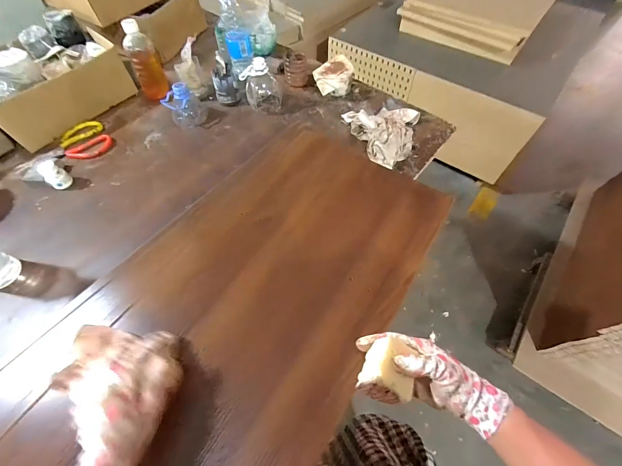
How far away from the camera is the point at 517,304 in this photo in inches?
53.02

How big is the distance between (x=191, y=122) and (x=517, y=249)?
1.475 metres

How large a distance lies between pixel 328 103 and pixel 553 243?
1.225 m

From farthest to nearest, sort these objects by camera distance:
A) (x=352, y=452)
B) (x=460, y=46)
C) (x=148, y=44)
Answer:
1. (x=460, y=46)
2. (x=148, y=44)
3. (x=352, y=452)

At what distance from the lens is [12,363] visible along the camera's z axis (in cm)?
41.3

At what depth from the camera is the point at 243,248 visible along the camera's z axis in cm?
49.3

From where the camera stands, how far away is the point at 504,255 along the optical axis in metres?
1.409

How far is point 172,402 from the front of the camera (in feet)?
1.205

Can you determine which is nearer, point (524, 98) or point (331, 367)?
point (331, 367)

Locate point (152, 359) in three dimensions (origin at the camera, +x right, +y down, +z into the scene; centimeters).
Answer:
(-19.2, 15.3, 35.3)

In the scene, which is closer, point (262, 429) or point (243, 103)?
point (262, 429)

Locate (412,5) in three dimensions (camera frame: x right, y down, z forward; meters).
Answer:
(0.466, -1.046, 1.341)

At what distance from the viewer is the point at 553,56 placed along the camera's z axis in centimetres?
130.1

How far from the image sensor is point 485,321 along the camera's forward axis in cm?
125.2

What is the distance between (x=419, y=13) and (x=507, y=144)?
0.728 meters

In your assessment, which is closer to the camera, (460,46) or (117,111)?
(117,111)

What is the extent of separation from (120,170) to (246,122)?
31.3 cm

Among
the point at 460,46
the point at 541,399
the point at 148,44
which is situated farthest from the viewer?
the point at 460,46

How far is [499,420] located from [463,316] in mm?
1062

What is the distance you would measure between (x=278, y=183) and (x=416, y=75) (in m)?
1.134

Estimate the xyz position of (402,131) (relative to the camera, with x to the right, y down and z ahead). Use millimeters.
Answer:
(218, -241, 695)

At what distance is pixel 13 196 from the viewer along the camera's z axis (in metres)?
0.632

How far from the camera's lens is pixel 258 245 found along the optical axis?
1.630 feet
